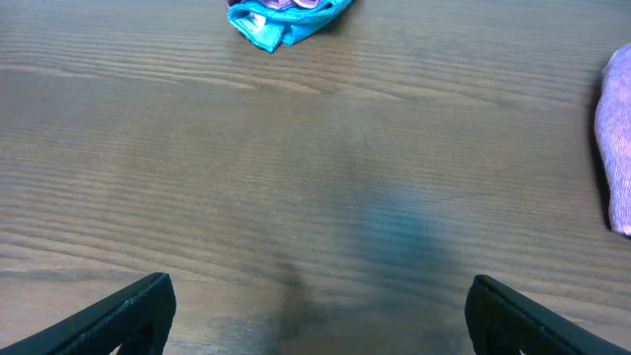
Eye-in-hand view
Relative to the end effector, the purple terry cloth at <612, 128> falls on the right.
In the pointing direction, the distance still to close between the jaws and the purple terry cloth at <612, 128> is 17 cm.
